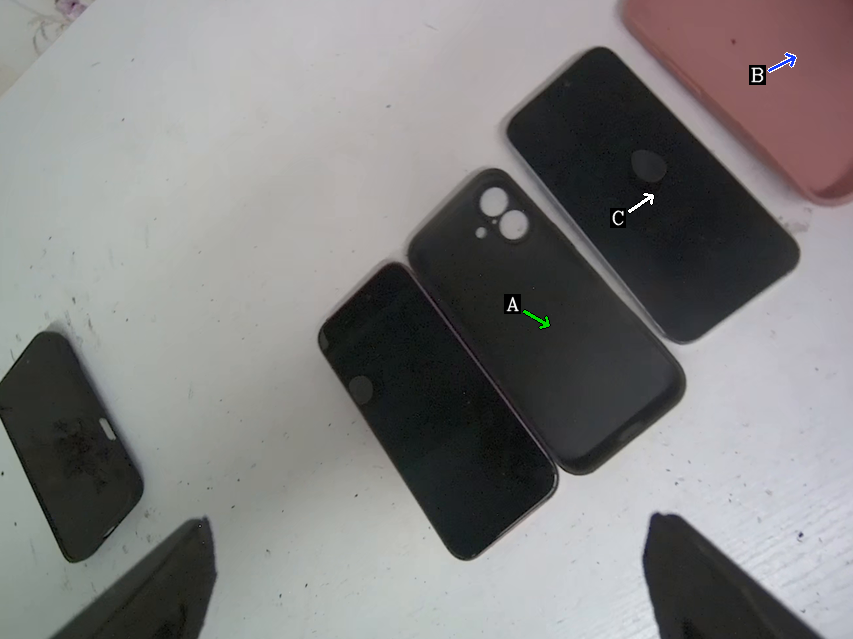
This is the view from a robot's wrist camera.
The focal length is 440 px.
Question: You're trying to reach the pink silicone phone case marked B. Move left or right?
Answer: Right.

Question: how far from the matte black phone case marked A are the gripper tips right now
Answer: About 6 in.

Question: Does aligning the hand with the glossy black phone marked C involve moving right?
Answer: Yes.

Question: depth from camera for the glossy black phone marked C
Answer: About 9 in.

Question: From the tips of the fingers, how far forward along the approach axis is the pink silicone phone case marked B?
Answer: About 7 in.

